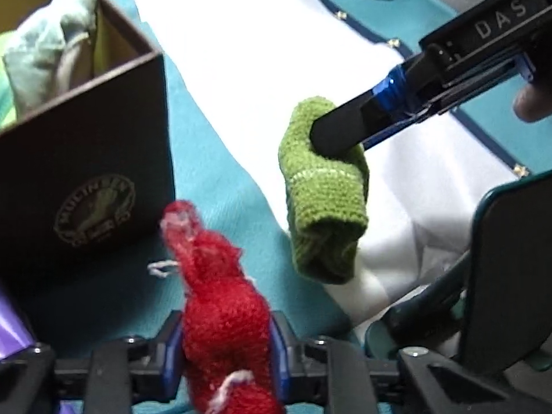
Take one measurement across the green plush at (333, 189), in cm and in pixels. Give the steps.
Real size ≈ 3.6 cm
Opposite edges: (286, 196), (368, 184)
Size in the image = √((368 − 286)² + (196 − 184)²) = 83 px
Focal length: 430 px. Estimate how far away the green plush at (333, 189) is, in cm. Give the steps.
Distance = focal length × real size ÷ size in the image = 430 × 3.6 ÷ 83 = 18.7 cm
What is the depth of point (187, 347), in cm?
11.6
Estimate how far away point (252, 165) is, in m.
0.282
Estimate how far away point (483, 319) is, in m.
0.129
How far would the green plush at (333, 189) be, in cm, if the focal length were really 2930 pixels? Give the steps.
Distance = focal length × real size ÷ size in the image = 2930 × 3.6 ÷ 83 = 127.1 cm
